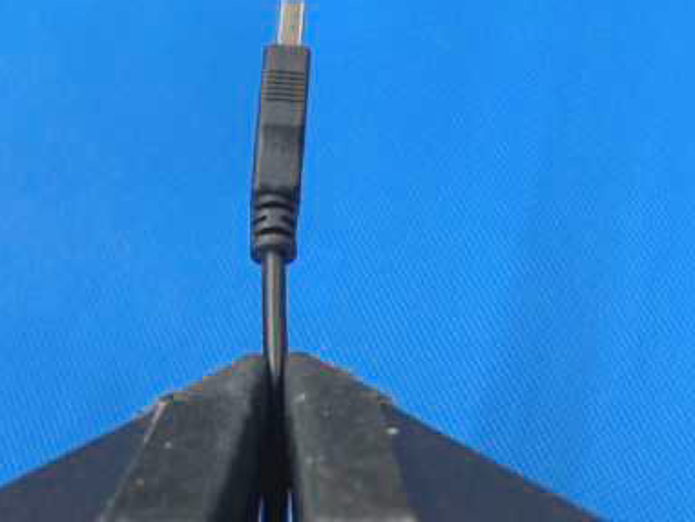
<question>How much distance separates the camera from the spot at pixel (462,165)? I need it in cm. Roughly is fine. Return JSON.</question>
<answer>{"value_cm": 28}</answer>
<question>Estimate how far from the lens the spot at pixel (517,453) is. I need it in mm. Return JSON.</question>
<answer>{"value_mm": 242}</answer>
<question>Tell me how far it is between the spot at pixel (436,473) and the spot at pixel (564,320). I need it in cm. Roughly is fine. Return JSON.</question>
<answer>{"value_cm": 16}</answer>
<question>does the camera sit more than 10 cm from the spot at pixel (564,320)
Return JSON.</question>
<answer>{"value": true}</answer>
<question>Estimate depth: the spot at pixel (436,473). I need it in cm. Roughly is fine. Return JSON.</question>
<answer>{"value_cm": 10}</answer>
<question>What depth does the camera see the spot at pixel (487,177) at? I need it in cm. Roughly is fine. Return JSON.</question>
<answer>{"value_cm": 27}</answer>
